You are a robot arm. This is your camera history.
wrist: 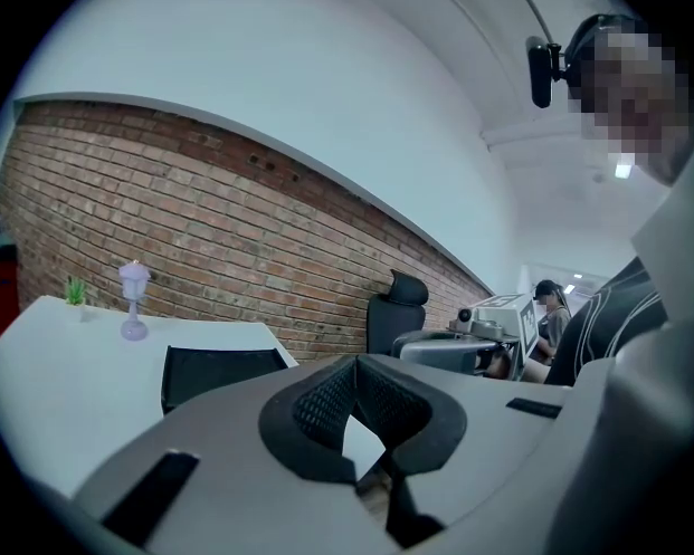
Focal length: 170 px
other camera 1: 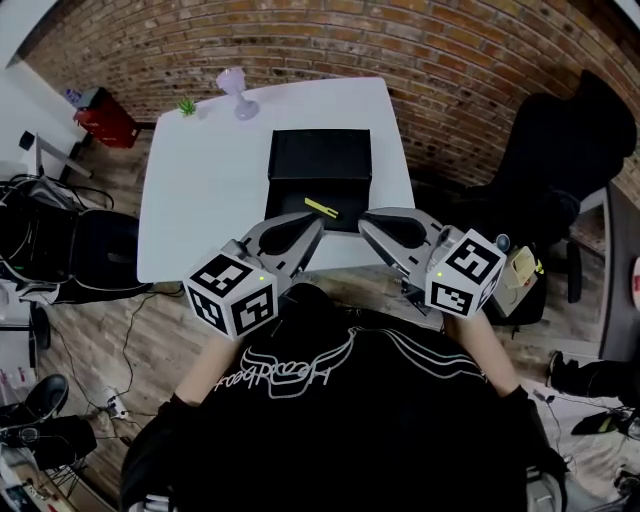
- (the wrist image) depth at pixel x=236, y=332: 49.5 centimetres.
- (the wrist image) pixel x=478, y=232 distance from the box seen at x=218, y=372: 181.6 centimetres.
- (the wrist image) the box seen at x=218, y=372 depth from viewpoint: 24.8 centimetres.
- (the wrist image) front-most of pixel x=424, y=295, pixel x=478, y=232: Pixel x=424, y=295.
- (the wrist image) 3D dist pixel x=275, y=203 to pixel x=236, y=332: 51.5 centimetres.
